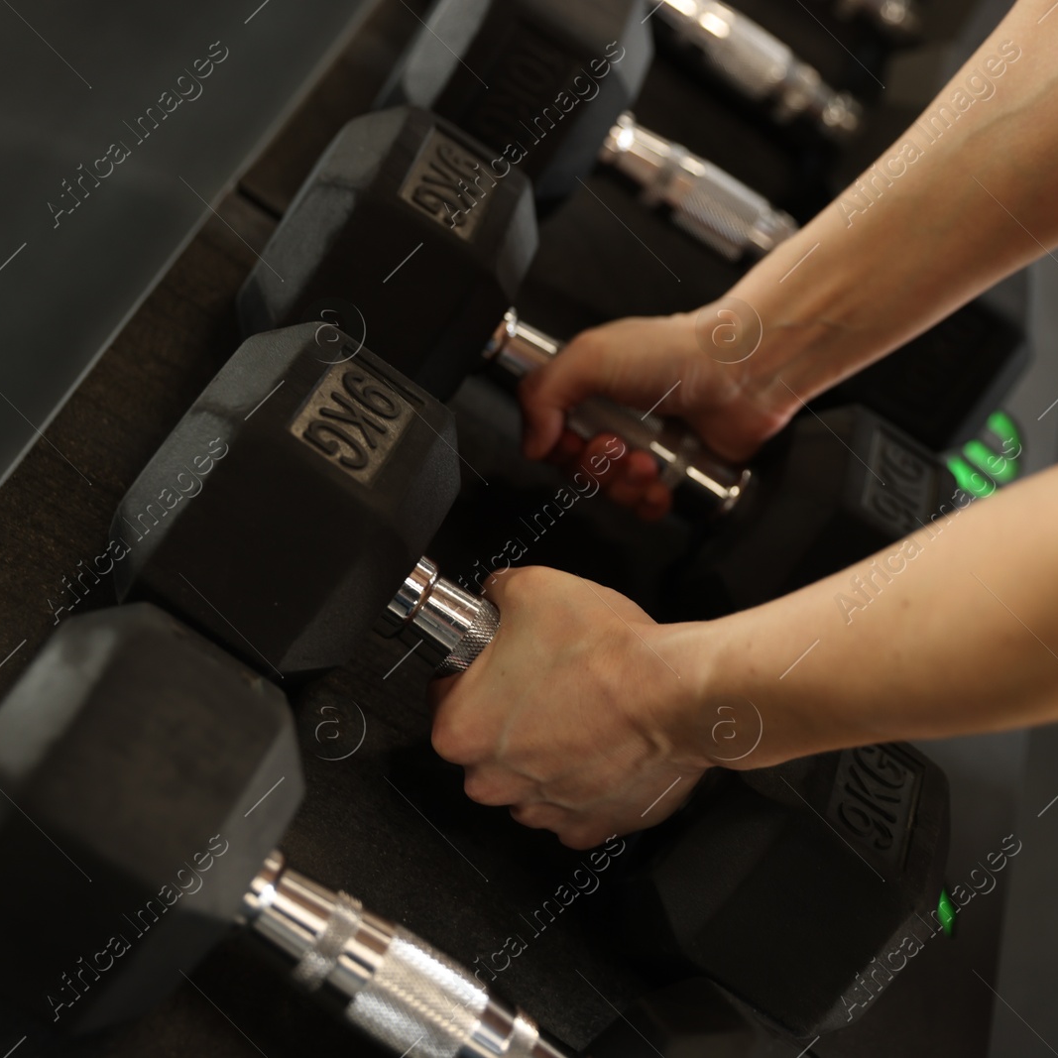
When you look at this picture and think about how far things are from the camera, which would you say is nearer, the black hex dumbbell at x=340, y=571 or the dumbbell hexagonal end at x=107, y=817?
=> Should be the dumbbell hexagonal end.
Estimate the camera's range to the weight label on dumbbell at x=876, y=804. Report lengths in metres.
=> The weight label on dumbbell at x=876, y=804 sits about 0.48 m away.
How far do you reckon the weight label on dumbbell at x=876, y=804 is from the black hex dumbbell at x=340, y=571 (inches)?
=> roughly 8 in
